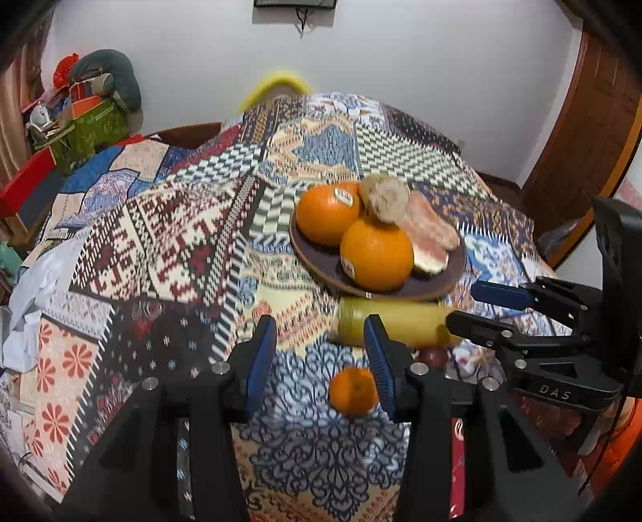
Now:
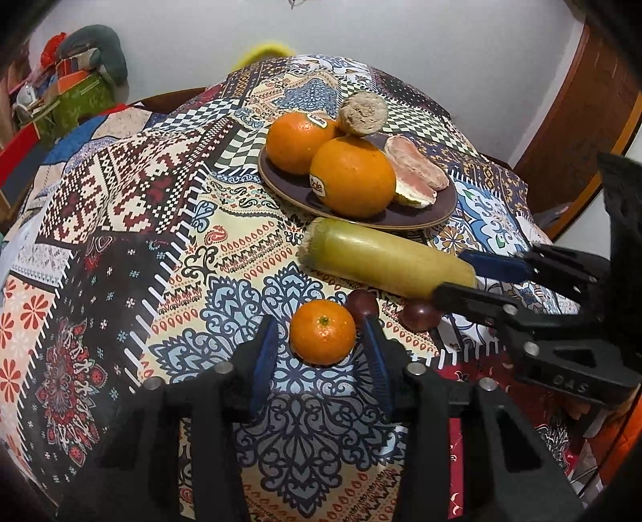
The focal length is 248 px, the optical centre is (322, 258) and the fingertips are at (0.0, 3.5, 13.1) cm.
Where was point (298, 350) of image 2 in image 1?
[337, 406]
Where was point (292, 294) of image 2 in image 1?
[328, 359]
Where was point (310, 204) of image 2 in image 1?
[340, 279]
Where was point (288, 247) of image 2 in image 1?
[323, 319]
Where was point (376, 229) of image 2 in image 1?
[397, 301]
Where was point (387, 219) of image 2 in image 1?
[405, 287]
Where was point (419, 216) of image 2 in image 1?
[432, 280]
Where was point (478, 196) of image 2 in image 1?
[486, 246]
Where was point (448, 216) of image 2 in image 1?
[458, 276]
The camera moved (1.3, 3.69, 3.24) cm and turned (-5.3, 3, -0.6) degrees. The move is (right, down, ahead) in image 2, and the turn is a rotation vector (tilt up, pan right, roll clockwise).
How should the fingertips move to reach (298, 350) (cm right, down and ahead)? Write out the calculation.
Same point in image 1: (337, 406)
Lens distortion: too large to triangulate
Depth ≈ 11.3 cm
Right of the camera ≈ -1.1 cm
Down from the camera ≈ 4.4 cm
From the fingertips = (right, down, depth) − fingertips = (-1.1, 4.4, 11.3) − (0.0, 3.5, 13.1) = (-1.1, 0.9, -1.8) cm
Between the fingers? yes
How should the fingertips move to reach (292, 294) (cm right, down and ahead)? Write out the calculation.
Same point in image 1: (328, 359)
Lens distortion: too large to triangulate
Depth ≈ 14.5 cm
Right of the camera = (x − centre x) × depth / focal length = (292 − 322) × 14.5 / 248 = -1.8 cm
Down from the camera = (y − centre y) × depth / focal length = (294 − 258) × 14.5 / 248 = 2.1 cm
From the fingertips = (right, down, depth) − fingertips = (-1.8, 2.1, 14.5) − (0.0, 3.5, 13.1) = (-1.8, -1.4, 1.4) cm
Between the fingers? no
